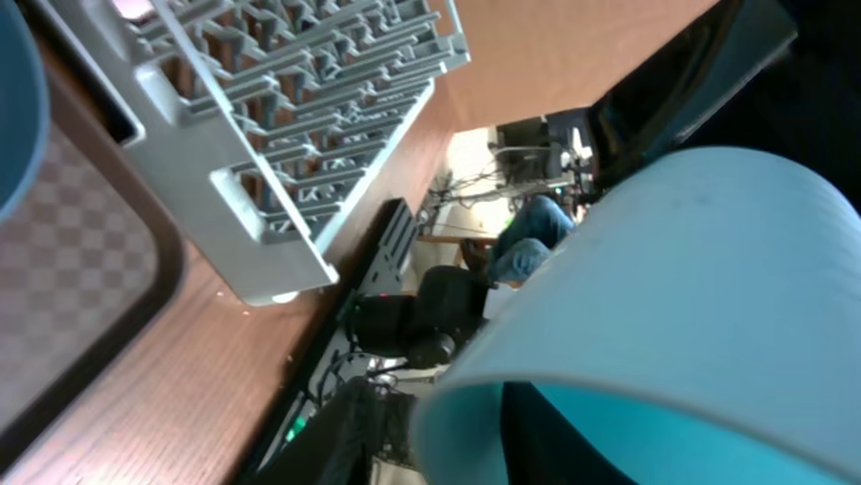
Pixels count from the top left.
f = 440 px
> How far are the tips of the gripper jaws from the brown tray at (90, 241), in cm? Tell me briefly.
Around 27.5 cm to the brown tray.
> In the left-right direction, how far is the blue plate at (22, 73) from the fingers, in cm? Answer in a sentence.
It's 20.0 cm left.
> Along the gripper's pointing direction, would the blue plate lie beyond a 9 cm advance? Reply YES or NO.
YES
